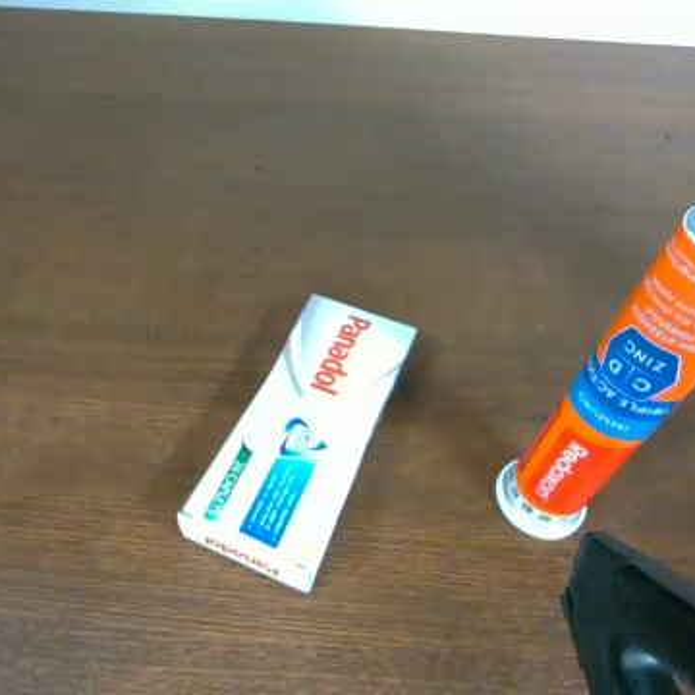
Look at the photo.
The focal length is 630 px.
Need to know: does aligning with the orange tube require a leftward move of the jaws? No.
How far does the white-and-blue Panadol box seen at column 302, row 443 sit to either side of the jaws? Answer in inches. right 0.5
Suppose you drive the end effector forward by 2 inches. Would you still come up short of the white-and-blue Panadol box? Yes.
How far ahead of your fingertips is the orange tube, counting only the way the gripper faces? Answer in inches. Leave out the unit. 3.3
